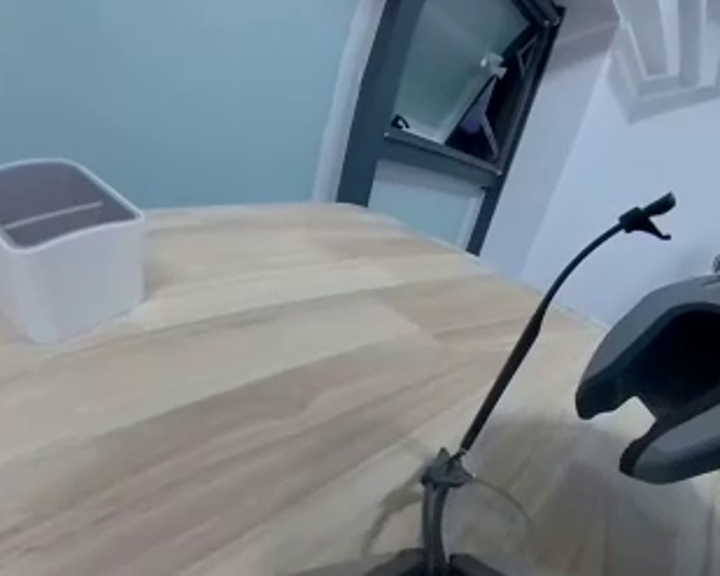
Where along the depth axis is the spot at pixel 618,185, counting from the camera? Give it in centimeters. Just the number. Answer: 207.1
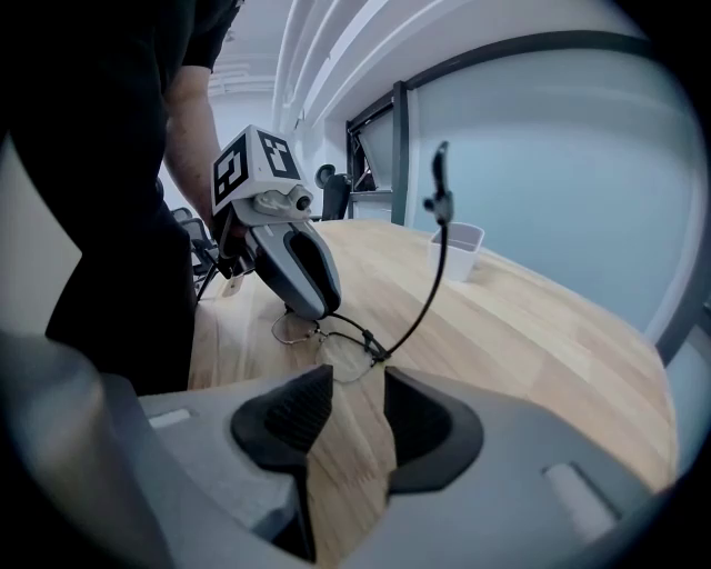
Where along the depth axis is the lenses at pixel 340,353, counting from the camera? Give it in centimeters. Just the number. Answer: 16.1
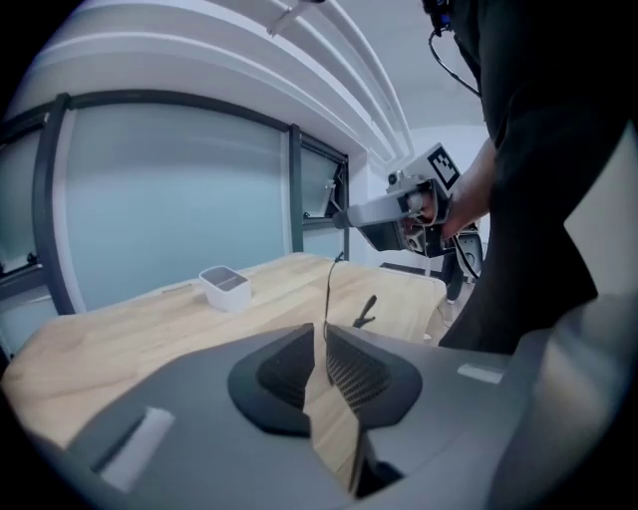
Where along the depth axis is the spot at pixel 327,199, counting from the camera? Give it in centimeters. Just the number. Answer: 192.2
